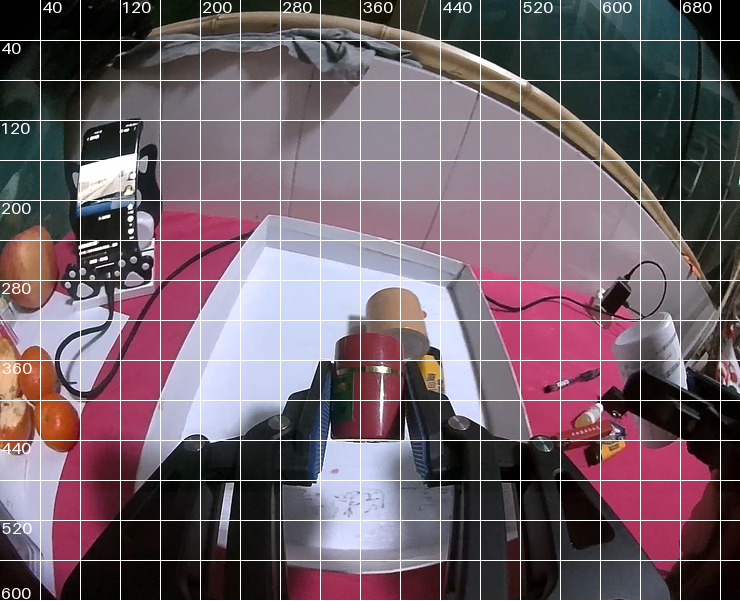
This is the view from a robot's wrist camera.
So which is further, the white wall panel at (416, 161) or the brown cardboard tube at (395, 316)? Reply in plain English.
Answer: Of the pair the white wall panel at (416, 161) and the brown cardboard tube at (395, 316), the one farther out is the white wall panel.
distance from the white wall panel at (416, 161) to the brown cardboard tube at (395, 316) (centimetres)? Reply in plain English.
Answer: distance from the white wall panel at (416, 161) to the brown cardboard tube at (395, 316) is roughly 21.5 centimetres
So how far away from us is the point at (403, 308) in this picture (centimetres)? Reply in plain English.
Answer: In this image, the depth of the point at (403, 308) is roughly 22.8 centimetres.
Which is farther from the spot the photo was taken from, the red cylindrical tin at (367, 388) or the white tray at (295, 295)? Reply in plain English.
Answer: Comparing the red cylindrical tin at (367, 388) with the white tray at (295, 295), the object at greater depth is the white tray.
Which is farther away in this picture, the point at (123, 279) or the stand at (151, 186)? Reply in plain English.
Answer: As for the point at (123, 279) and the stand at (151, 186), the farther away is the stand at (151, 186).
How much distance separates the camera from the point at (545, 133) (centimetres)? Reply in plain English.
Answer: From the viewpoint of this photo, the point at (545, 133) is 28.7 centimetres away.
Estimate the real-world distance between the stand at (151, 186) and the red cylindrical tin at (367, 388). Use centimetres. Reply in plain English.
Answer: Measured point to point, the stand at (151, 186) and the red cylindrical tin at (367, 388) are 30.9 centimetres apart.
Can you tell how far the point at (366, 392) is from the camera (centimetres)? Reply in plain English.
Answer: The point at (366, 392) is at a depth of 9.7 centimetres.
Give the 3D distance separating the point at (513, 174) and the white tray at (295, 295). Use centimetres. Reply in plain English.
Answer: As the crow flies, the point at (513, 174) to the white tray at (295, 295) is 33.1 centimetres.
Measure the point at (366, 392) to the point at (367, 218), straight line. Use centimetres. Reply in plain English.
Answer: The distance from the point at (366, 392) to the point at (367, 218) is 30.8 centimetres.
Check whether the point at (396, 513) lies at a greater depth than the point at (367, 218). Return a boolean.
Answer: False
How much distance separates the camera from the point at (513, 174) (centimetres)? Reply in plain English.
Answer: Judging by eye, the point at (513, 174) is 33.2 centimetres from the camera.
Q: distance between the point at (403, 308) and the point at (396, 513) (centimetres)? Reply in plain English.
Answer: The vector from the point at (403, 308) to the point at (396, 513) has a length of 15.6 centimetres.
